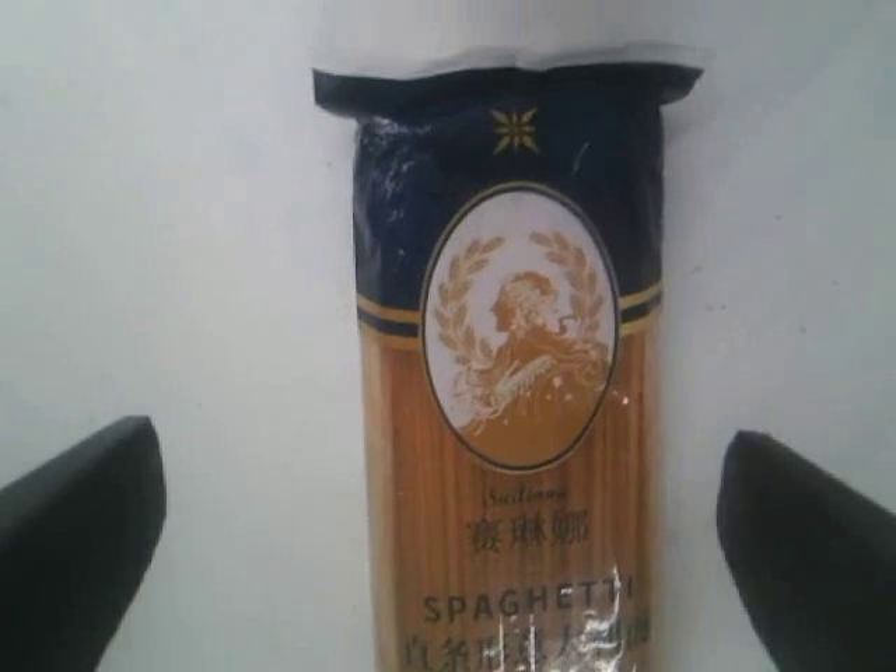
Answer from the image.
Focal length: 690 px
In this picture, how far from the camera is the spaghetti pack seen at (503, 352)? Tell me briefly. -> The spaghetti pack seen at (503, 352) sits about 0.181m away.
lateral offset of the spaghetti pack seen at (503, 352) from the gripper fingers? Tell me briefly. -> It's 0.016m to the right.
